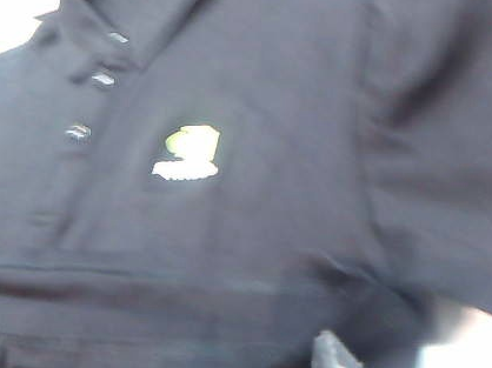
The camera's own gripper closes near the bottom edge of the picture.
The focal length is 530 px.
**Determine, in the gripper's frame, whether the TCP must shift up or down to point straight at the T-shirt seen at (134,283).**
Down.

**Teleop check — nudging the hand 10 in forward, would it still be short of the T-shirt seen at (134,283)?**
No.

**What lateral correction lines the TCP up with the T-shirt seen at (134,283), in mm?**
35 mm left.

